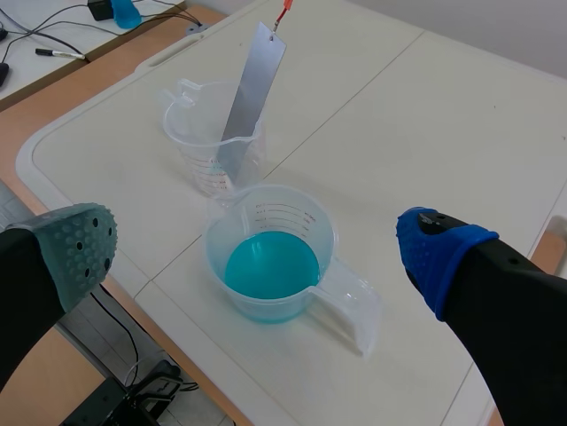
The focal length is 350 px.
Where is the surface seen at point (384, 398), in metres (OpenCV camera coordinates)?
(0.073, 0.143, 0.263)

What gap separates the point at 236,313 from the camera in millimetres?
301

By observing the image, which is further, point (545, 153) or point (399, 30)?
point (399, 30)

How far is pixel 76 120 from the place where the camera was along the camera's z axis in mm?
437

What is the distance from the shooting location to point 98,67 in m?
0.881

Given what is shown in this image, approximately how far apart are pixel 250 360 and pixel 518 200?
1.024ft

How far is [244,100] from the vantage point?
12.89 inches

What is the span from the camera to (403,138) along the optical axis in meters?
0.410

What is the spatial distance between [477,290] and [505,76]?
19.70 inches

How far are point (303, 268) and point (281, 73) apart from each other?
1.005 feet

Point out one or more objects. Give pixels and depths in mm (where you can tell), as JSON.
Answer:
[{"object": "plate", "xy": [252, 88], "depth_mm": 314}, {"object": "blue beaker", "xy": [270, 258]}]

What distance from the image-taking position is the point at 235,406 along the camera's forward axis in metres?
0.262

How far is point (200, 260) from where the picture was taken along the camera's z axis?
0.329 m

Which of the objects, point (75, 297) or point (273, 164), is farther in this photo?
point (273, 164)

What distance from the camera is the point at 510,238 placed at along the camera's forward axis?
33.5 cm

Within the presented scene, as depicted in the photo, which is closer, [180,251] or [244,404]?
[244,404]

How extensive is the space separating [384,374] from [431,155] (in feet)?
0.800

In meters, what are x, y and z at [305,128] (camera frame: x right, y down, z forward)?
(0.021, -0.101, 0.424)
